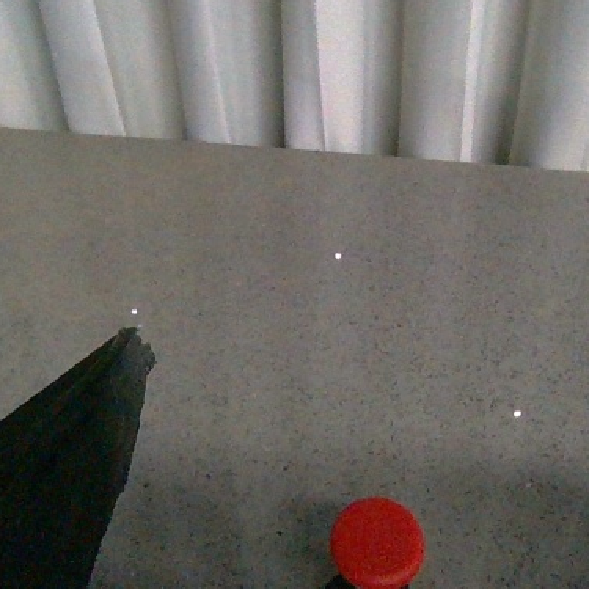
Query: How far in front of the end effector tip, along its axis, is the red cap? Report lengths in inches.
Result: 3
